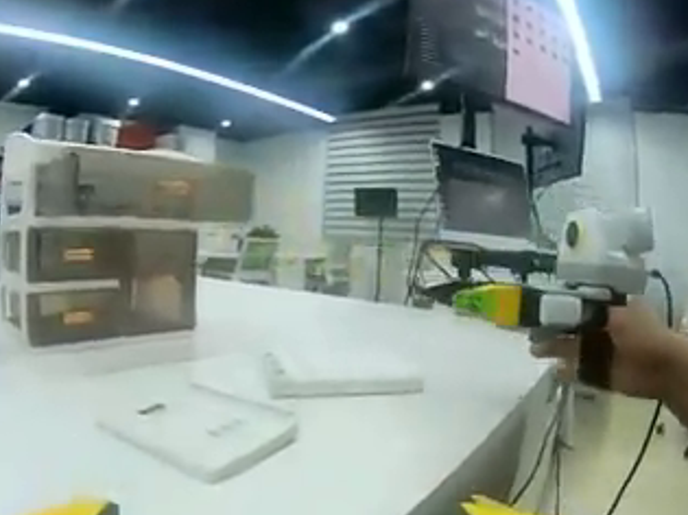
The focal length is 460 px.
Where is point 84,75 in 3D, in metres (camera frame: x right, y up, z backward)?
(-2.708, 2.024, -4.103)

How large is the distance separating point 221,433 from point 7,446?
13.7cm

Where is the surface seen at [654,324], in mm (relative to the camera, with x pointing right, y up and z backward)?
(255, -48, -311)

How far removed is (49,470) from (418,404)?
284mm

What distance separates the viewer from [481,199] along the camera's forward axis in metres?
1.10

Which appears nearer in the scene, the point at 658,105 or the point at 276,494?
the point at 276,494

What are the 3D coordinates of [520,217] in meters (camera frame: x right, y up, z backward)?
(0.476, 0.112, -1.172)

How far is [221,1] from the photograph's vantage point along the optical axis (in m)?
3.08

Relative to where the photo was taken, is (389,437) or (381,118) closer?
(389,437)

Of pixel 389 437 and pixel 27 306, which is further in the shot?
pixel 27 306

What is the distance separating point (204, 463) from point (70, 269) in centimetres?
31.5

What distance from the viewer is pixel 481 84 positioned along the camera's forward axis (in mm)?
1010

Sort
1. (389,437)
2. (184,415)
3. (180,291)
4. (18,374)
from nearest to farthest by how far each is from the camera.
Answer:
(184,415), (389,437), (18,374), (180,291)

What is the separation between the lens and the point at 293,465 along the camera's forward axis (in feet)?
0.81

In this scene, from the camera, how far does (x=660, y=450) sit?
1885mm

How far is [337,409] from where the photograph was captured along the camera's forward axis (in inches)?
13.70

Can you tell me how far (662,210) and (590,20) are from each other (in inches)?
83.02

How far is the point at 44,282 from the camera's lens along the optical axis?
0.40m

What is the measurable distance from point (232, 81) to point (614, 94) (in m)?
4.09

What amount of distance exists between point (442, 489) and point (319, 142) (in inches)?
227.57

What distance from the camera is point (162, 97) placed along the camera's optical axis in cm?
500.3

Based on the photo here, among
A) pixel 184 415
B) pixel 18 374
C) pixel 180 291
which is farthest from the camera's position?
pixel 180 291

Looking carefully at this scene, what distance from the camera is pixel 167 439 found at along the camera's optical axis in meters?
0.24
